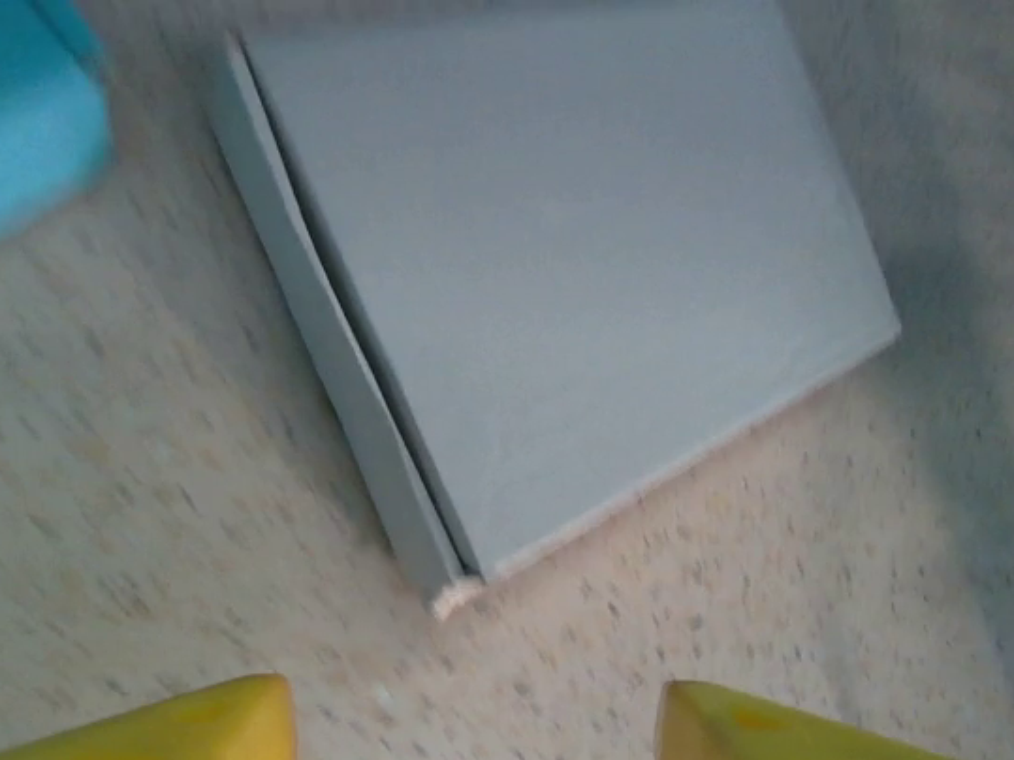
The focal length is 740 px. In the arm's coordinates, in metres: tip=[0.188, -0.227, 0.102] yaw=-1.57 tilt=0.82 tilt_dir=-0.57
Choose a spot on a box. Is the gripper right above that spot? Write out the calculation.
Box: at (559, 285)
Spot straight below the gripper: (279, 660)
Gap right in the picture ≈ 0.056 m
Gap up in the picture ≈ 0.092 m
Picture right, in the arm's axes = (cos(yaw), sin(yaw)) = (cos(-1.57), sin(-1.57)) = (0.001, -1.000)
Picture up, in the arm's axes = (-sin(yaw), cos(yaw)) = (1.000, 0.001)
Move = gap right · picture right + gap up · picture up = 0.056 · (0.001, -1.000) + 0.092 · (1.000, 0.001) = (0.092, -0.056) m
Goal = tip + move = (0.188, -0.227) + (0.092, -0.056) = (0.280, -0.283) m
Length of the move = √(0.092² + (-0.056)²) = 0.108 m
Lined up (within 0.02 m)? 0.108 ≥ 0.02, so no
